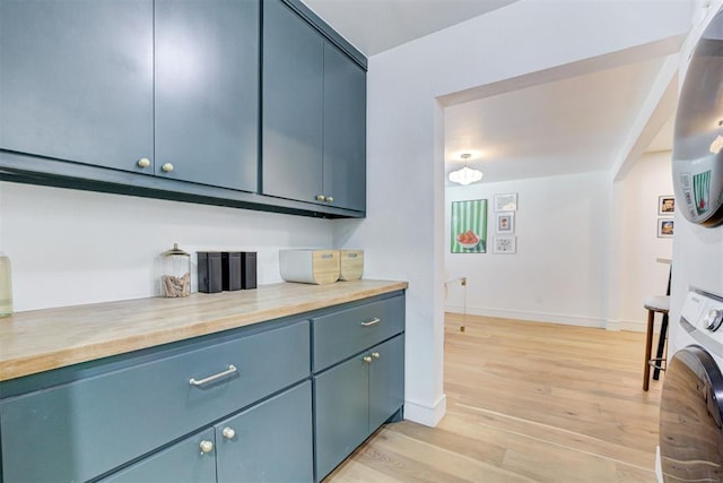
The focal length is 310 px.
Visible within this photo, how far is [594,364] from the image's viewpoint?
9.81 feet

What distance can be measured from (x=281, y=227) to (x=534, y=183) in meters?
4.38

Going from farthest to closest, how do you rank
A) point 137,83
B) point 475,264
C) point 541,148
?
1. point 475,264
2. point 541,148
3. point 137,83

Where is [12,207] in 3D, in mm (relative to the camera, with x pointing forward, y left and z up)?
(1044, 1161, 113)

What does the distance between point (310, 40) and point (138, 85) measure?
981 mm

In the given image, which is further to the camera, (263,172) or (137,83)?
(263,172)

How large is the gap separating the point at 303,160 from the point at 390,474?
1631 mm

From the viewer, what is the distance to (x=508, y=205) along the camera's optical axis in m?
5.07

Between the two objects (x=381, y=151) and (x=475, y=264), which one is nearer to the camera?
(x=381, y=151)

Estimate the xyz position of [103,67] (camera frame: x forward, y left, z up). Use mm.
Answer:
(978, 806, 543)

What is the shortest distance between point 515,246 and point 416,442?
4.04 meters

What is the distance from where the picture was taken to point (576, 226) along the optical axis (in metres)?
4.59

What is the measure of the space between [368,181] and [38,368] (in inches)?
71.0

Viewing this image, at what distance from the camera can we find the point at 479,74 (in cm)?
174

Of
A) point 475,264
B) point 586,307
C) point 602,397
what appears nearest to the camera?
point 602,397

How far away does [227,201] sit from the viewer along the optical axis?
1.54 m

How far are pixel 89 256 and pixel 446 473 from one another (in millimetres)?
1834

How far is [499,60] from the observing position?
1.68 metres

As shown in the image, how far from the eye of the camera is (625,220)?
167 inches

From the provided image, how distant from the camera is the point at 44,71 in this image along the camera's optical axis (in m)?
0.87

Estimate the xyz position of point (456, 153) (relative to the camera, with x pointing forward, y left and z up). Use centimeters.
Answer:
(372, -113, 105)

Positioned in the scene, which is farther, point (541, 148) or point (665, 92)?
point (541, 148)

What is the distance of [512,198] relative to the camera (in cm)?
504
